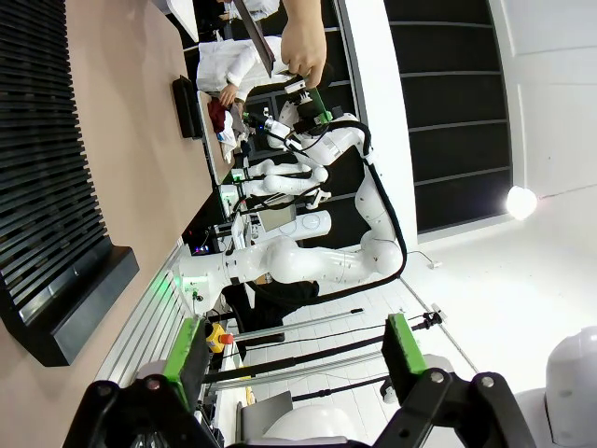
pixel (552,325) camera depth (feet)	10
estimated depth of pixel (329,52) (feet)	15
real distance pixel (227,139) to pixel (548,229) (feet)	18
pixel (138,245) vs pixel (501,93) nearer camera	pixel (138,245)
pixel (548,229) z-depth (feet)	16
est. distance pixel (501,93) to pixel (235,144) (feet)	17
